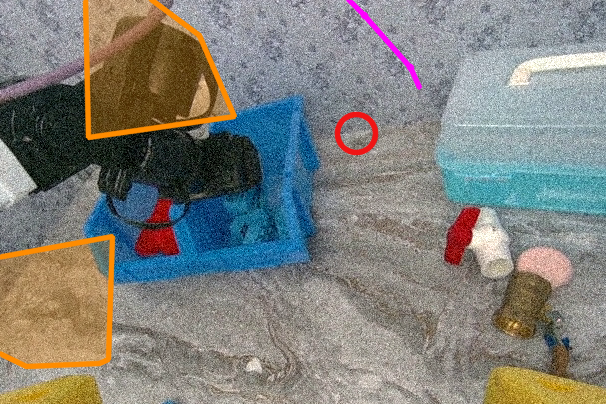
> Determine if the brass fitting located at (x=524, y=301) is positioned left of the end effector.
Nope.
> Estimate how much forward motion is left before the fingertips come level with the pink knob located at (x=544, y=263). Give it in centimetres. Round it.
27
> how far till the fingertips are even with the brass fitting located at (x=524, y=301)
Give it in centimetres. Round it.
23
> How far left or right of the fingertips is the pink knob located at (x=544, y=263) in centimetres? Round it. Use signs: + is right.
26
